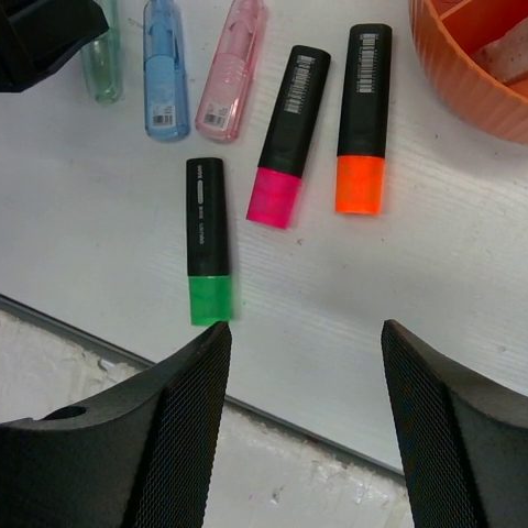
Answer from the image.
Prompt: So if I just push forward from here, do I pass within 4.7 cm of the green-capped marker @ [208, 242]?
Response: No

Prompt: aligned with the pink-capped marker @ [290, 138] within 4 cm?
Response: Yes

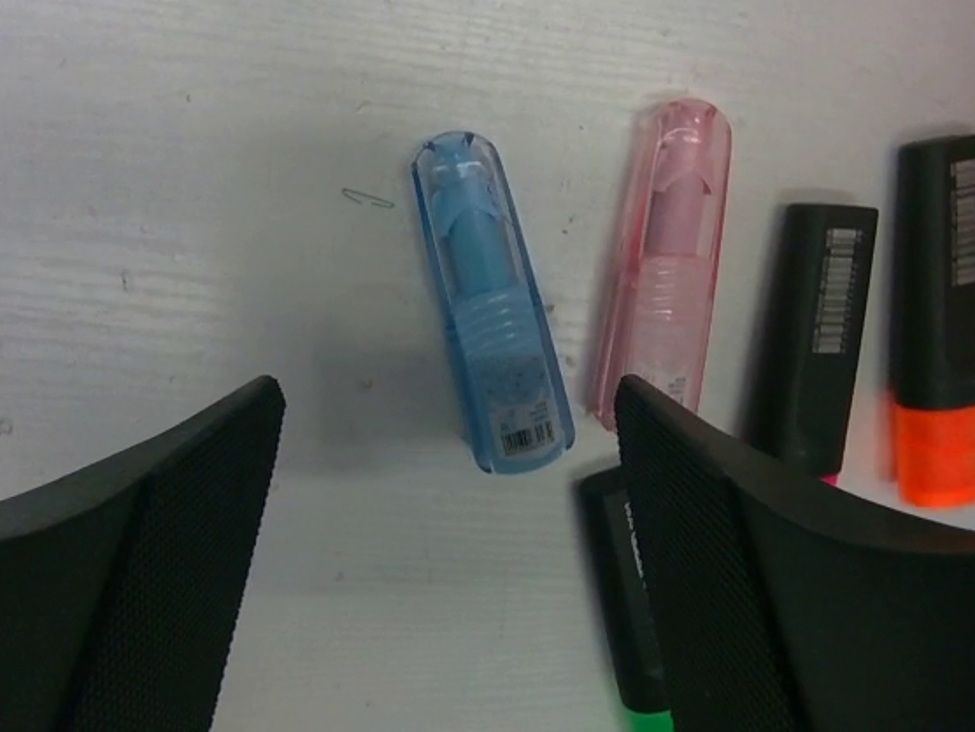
Prompt: So if I just push forward from here, do I pass within 2.2 cm of the pink marker @ [663, 265]?
Response: No

